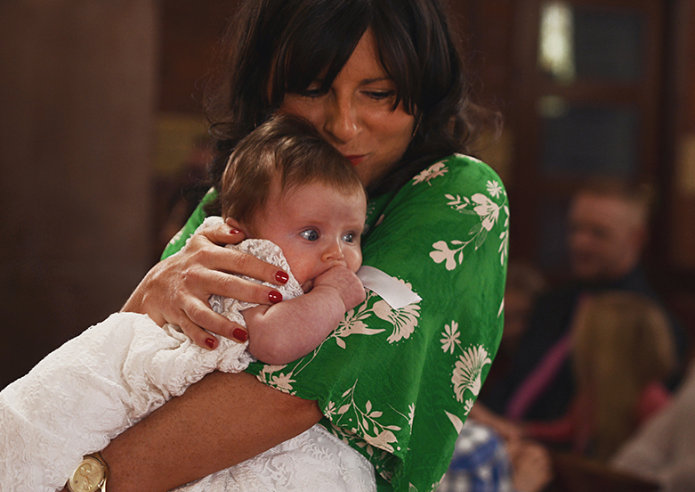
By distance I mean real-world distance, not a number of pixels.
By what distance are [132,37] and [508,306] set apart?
213 cm

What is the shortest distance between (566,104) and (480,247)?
22.6 ft

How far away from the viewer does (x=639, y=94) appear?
8101 millimetres

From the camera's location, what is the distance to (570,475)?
272 cm

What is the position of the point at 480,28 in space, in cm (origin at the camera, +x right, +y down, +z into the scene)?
(94, -153, 775)

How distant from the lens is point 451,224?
131 cm

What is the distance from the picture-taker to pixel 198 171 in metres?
2.19

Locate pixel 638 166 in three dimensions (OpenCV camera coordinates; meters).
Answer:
(2.21, -0.61, 8.19)

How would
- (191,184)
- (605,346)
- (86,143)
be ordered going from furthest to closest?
1. (605,346)
2. (86,143)
3. (191,184)

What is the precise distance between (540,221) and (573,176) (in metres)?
0.42

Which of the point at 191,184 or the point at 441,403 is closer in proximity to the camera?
the point at 441,403

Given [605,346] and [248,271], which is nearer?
[248,271]

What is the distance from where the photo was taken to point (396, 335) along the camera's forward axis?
4.04ft

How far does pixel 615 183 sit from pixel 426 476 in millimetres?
3520

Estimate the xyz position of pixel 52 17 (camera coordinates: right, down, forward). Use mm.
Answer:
(-756, -585, 2906)

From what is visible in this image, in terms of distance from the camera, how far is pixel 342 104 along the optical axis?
138cm

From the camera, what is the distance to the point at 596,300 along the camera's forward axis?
3.57 metres

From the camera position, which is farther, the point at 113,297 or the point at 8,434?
the point at 113,297

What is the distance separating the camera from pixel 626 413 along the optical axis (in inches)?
140

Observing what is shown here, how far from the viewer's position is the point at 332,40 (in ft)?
4.43

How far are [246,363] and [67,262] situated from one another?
1852 mm

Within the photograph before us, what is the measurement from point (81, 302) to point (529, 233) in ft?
17.3

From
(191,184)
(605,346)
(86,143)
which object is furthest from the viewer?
(605,346)
